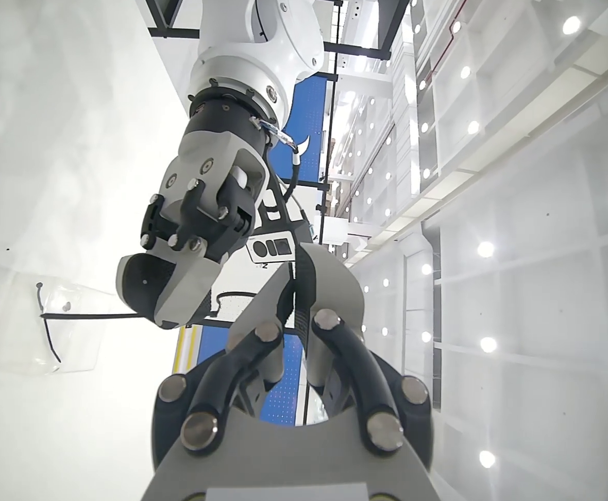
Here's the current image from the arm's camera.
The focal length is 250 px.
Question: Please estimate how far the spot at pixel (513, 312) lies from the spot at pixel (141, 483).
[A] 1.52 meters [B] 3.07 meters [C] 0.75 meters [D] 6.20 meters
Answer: [B]

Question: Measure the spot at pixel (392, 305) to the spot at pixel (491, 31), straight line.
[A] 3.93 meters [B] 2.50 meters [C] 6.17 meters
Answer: [A]

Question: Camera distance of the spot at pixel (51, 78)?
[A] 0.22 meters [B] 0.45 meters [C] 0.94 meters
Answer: [A]

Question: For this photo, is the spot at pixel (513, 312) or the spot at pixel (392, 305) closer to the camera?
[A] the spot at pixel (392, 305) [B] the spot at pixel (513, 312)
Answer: [B]

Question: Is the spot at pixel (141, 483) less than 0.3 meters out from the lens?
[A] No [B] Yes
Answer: [A]

